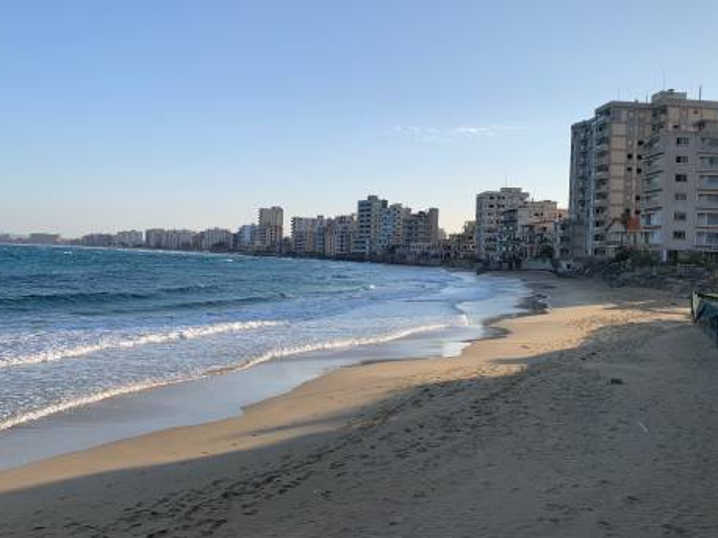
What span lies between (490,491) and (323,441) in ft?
12.2

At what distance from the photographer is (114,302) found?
45.4 m

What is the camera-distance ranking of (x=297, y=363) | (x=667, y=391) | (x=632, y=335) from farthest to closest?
(x=632, y=335) → (x=297, y=363) → (x=667, y=391)

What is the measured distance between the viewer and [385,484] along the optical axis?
8.58m

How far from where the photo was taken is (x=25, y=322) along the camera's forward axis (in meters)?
32.4

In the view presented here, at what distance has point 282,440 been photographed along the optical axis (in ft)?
38.2

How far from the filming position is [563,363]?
18572 millimetres

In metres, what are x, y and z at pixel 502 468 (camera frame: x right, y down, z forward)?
(1.85, 2.57, 9.02)

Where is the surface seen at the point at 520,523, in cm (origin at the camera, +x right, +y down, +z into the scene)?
(162, 256, 704)

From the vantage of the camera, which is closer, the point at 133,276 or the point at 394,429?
the point at 394,429

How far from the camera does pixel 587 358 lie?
771 inches

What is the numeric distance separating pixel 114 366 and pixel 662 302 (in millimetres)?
37059

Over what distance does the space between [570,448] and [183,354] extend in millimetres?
15504

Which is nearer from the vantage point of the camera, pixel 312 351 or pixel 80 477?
pixel 80 477

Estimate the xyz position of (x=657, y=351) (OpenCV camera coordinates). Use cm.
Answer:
(894, 246, 2066)

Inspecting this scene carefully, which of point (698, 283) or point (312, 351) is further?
point (698, 283)

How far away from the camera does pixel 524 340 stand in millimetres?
26890

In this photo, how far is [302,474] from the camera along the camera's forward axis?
921 cm

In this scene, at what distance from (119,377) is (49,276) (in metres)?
58.1

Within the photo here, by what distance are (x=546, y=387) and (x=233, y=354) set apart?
11607 millimetres

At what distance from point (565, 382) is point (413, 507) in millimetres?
8686

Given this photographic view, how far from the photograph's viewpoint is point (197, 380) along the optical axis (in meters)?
18.4

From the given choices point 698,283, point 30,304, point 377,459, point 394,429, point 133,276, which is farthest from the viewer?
point 133,276
